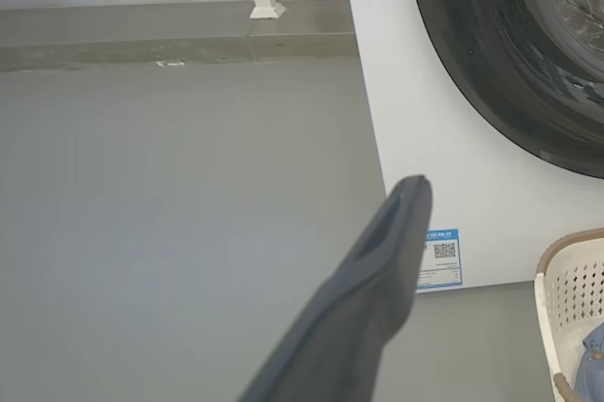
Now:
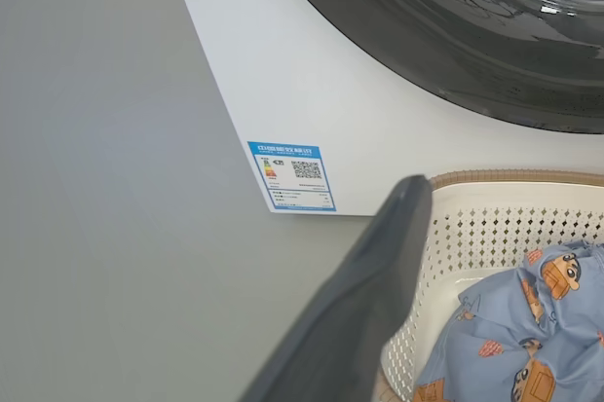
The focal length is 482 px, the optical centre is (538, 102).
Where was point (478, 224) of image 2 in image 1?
[589, 277]
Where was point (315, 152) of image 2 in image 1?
[454, 234]
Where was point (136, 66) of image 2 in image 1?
[242, 187]
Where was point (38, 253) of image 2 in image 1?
[205, 361]
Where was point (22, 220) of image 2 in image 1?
[182, 335]
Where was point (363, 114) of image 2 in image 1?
[494, 195]
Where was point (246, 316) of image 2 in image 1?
[406, 388]
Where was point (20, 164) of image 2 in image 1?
[165, 286]
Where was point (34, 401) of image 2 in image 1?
out of view
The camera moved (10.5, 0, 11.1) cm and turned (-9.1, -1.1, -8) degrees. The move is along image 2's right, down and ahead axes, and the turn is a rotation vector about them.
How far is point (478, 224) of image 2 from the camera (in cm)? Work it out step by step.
Match in image 1: (589, 277)
Lens distortion: small
Corrected for the turn = (589, 277) rotated by (9.1, 1.1, 8) degrees = (577, 201)
Disparity in x = 577 − 478 = 99 px
Pixels from centre = 577 − 538 = 39 px
Depth = (focal length × move right − pixels from centre × move ahead) ÷ disparity = (482 × 10.5 − 39 × 11.1) ÷ 99 = (5061 − 432.9) ÷ 99 = 4628.1 ÷ 99 = 46.7 cm
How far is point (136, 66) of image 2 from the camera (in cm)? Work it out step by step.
Match in image 1: (242, 187)
Lens distortion: too large to triangulate
Depth by eye ≈ 66.3 cm
